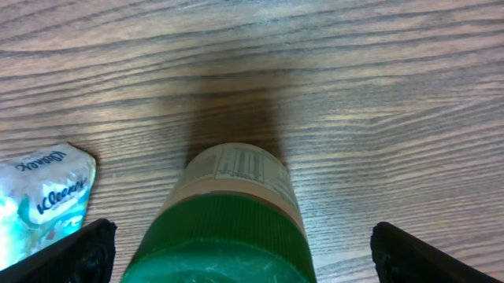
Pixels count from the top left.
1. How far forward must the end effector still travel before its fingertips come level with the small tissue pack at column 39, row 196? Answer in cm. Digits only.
2.1
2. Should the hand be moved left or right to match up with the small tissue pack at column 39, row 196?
left
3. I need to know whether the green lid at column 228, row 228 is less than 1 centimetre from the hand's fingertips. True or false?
False
